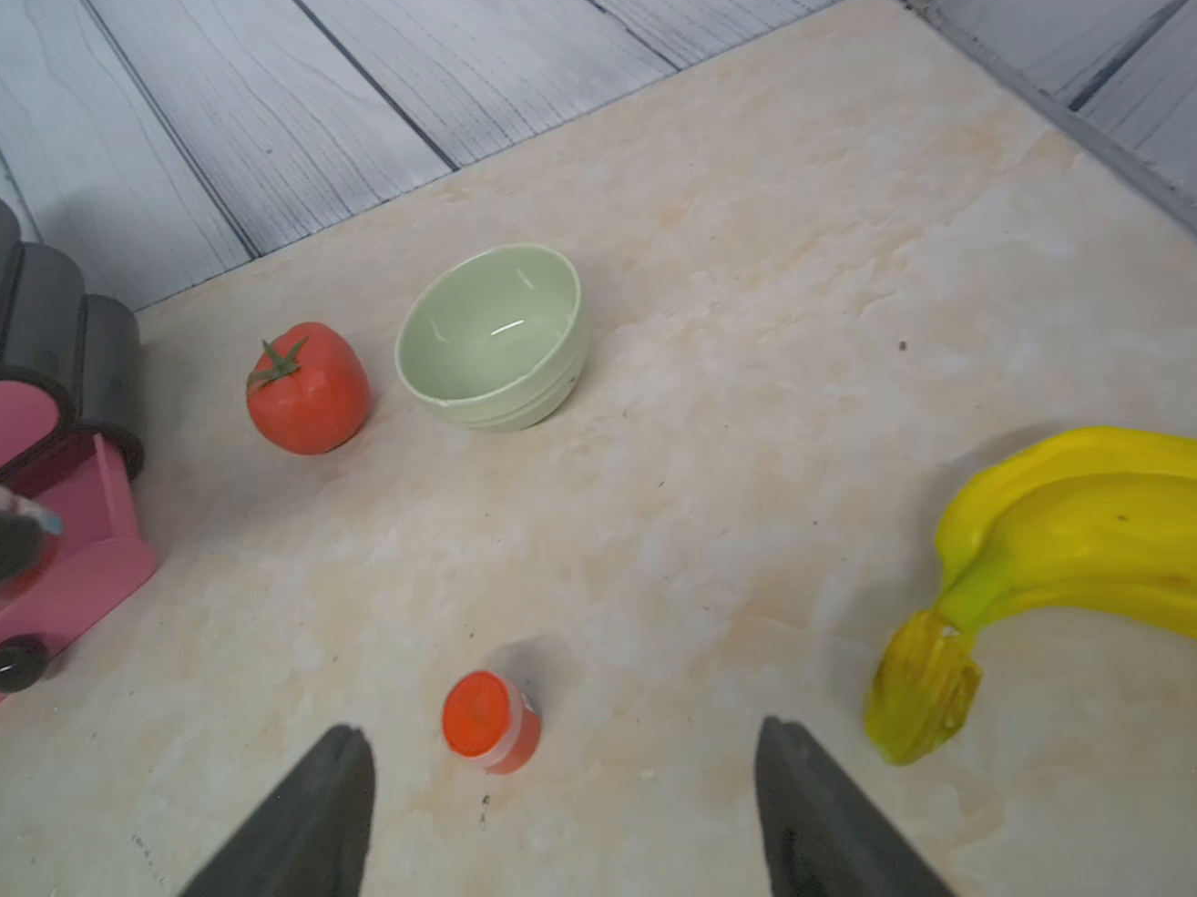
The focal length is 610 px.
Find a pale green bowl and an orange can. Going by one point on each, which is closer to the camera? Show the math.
Pale green bowl: at (496, 337), depth ≈ 39.1 cm
Orange can: at (490, 717), depth ≈ 24.5 cm
Depths: 24.5 < 39.1
Answer: orange can
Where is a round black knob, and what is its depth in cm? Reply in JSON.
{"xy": [16, 663], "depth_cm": 35.9}
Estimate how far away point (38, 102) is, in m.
0.523
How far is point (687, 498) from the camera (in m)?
0.303
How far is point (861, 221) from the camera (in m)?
0.365
